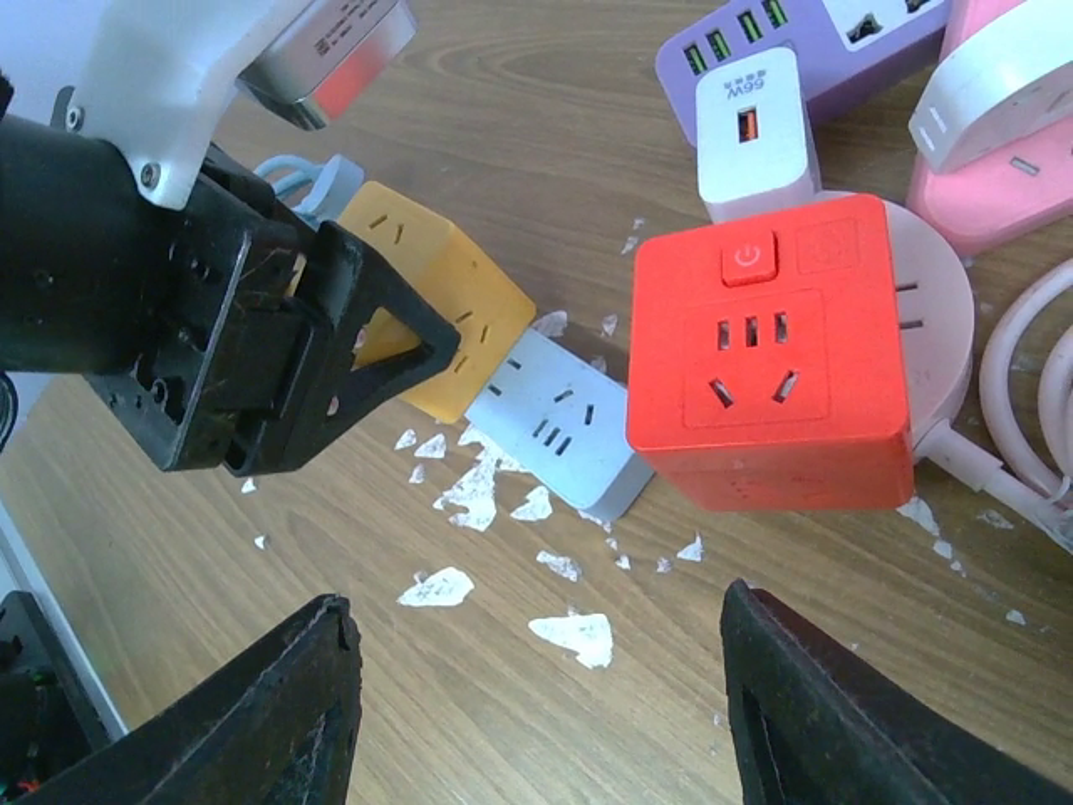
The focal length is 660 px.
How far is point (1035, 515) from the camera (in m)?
0.173
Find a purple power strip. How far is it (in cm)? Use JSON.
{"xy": [840, 76], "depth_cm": 23.0}
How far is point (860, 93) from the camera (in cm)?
24.0
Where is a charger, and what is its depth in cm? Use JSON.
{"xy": [1000, 88], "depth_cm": 14.1}
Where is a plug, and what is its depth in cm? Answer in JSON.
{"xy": [768, 403], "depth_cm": 14.0}
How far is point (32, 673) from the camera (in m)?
0.354
